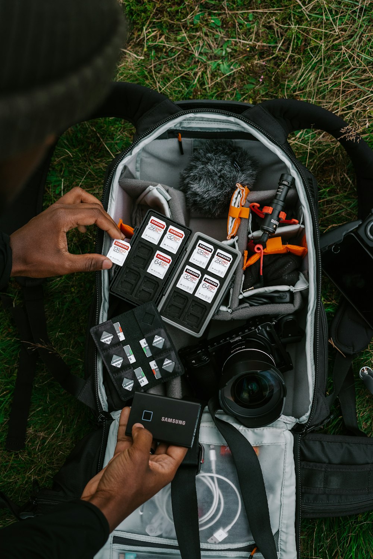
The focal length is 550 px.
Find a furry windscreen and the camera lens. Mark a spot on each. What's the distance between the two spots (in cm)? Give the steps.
Furry windscreen: pixel (216, 176), depth ≈ 74.9 cm
Camera lens: pixel (251, 387), depth ≈ 70.9 cm
Offset across the image ≈ 28.6 cm
Depth offset = 74.9 - 70.9 = 4.0 cm
Distance = sqrt(offset across the image^2 + depth offset^2) = sqrt(28.6^2 + 4.0^2) = 28.9 cm
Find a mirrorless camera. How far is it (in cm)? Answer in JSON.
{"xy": [246, 368], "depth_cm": 66.4}
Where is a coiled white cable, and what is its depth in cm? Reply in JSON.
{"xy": [215, 504], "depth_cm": 67.2}
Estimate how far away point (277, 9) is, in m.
0.854
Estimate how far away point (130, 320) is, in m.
0.717
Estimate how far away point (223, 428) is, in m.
0.669
